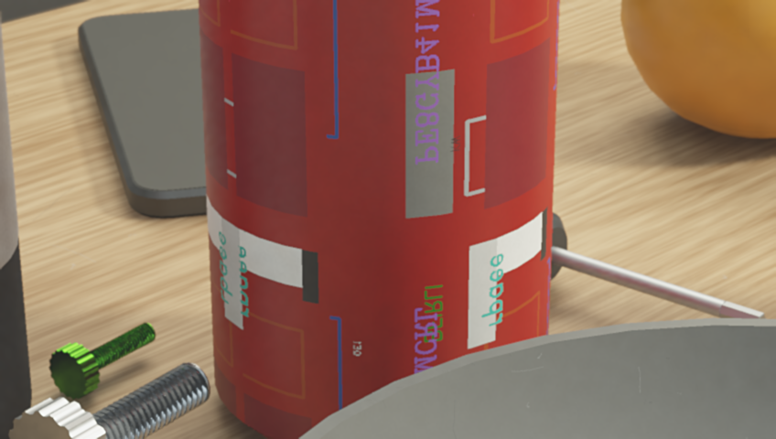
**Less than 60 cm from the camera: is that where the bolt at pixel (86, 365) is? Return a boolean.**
True

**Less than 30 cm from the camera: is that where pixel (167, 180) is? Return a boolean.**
False

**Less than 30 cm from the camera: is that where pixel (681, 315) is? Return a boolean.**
False

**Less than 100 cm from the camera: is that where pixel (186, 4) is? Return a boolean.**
True

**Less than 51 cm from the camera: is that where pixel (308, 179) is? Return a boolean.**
True

